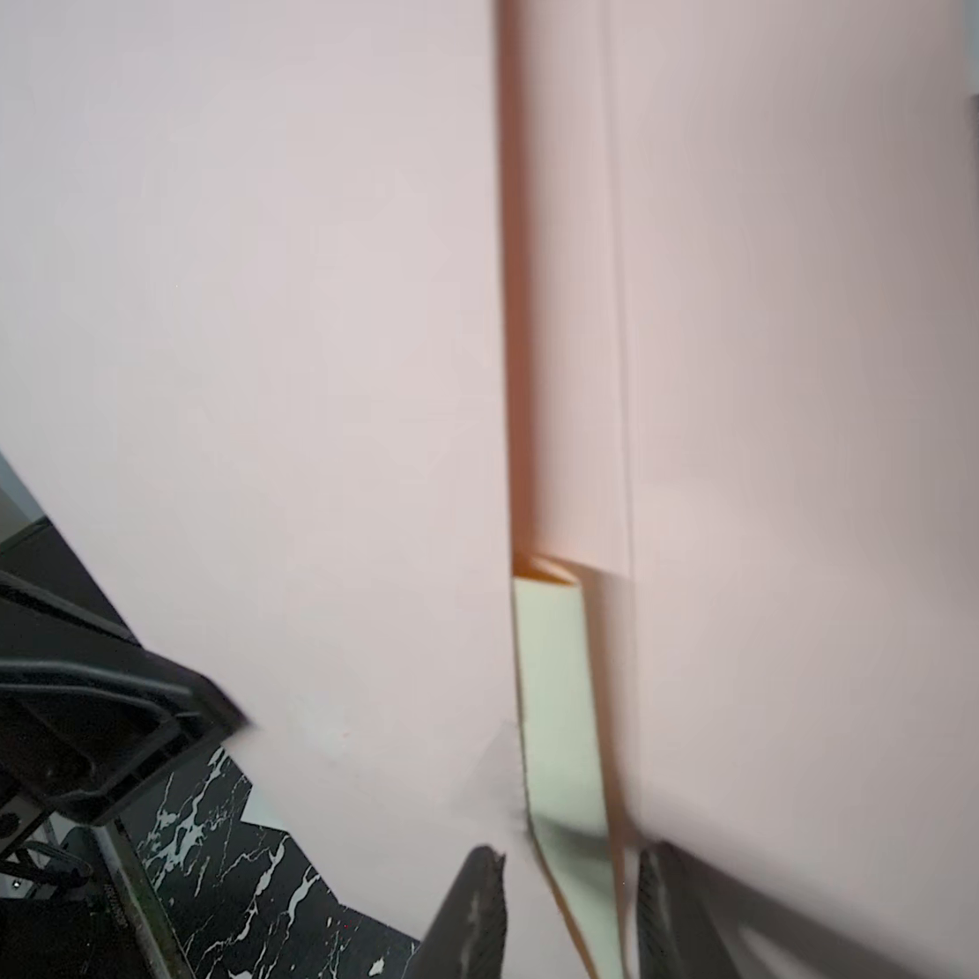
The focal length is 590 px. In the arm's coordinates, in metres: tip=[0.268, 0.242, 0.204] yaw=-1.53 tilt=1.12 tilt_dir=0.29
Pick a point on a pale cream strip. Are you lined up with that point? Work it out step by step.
Pale cream strip: pixel (555, 697)
Where the gripper would land if it went straight down: (575, 873)
Error right in the picture: about 0.012 m (measured in the arm's xy plane; from this camera angle, the point appears left of the landing spot)
Error up in the picture: about 0.016 m
Picture right, in the arm's axes = (cos(yaw), sin(yaw)) = (cos(-1.53), sin(-1.53)) = (0.041, -0.999)
Picture up, in the arm's axes = (-sin(yaw), cos(yaw)) = (0.999, 0.041)
Move = error right * picture right + error up * picture up = 0.012 * (0.041, -0.999) + 0.016 * (0.999, 0.041) = (0.016, -0.011) m
Goal = tip + move = (0.268, 0.242) + (0.016, -0.011) = (0.284, 0.231) m
Distance to move = sqrt(0.016^2 + (-0.011)^2) = 0.019 m
Lined up (within 0.02 m)? 0.019 < 0.02, so yes
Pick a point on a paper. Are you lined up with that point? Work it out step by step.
Paper: pixel (209, 367)
Where the gripper would land if it went straight down: (575, 873)
Error right in the picture: about -0.012 m
Error up in the picture: about 0.044 m
Picture right, in the arm's axes = (cos(yaw), sin(yaw)) = (cos(-1.53), sin(-1.53)) = (0.041, -0.999)
Picture up, in the arm's axes = (-sin(yaw), cos(yaw)) = (0.999, 0.041)
Move = error right * picture right + error up * picture up = -0.012 * (0.041, -0.999) + 0.044 * (0.999, 0.041) = (0.043, 0.014) m
Goal = tip + move = (0.268, 0.242) + (0.043, 0.014) = (0.311, 0.256) m
Distance to move = sqrt(0.043^2 + 0.014^2) = 0.045 m
Lined up (within 0.02 m)? 0.045 >= 0.02, so no
